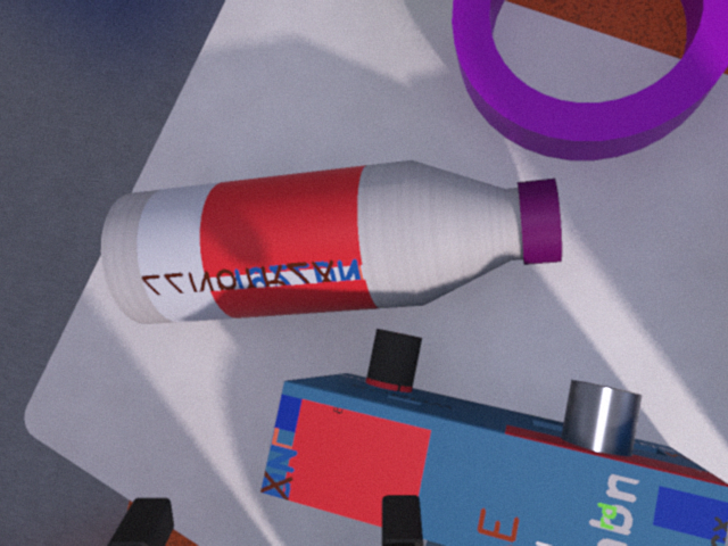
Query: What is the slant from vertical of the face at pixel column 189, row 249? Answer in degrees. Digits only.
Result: 82
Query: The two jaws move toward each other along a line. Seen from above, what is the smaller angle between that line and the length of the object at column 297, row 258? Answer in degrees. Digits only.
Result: 2
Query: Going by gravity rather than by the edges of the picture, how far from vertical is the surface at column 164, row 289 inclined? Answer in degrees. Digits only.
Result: 52
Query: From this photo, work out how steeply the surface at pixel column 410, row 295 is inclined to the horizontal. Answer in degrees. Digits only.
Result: 65
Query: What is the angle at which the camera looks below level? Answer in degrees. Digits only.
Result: 74
